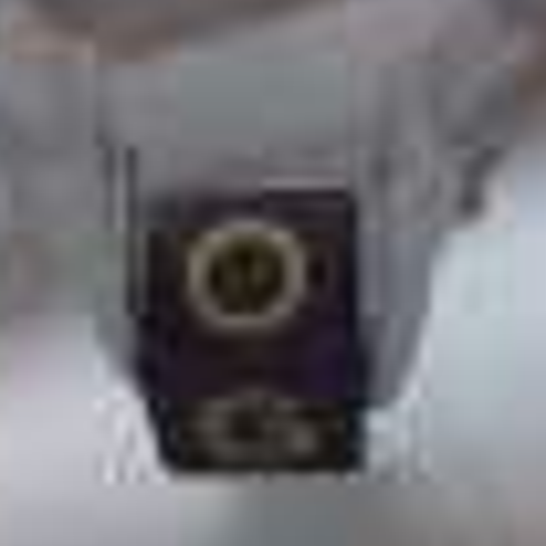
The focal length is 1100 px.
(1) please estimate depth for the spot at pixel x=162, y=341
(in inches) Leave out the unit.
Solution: 7.6
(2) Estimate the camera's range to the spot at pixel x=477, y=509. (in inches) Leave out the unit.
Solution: 8.8
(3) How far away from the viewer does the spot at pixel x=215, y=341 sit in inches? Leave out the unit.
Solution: 7.5
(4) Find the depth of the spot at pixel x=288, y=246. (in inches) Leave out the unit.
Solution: 7.8
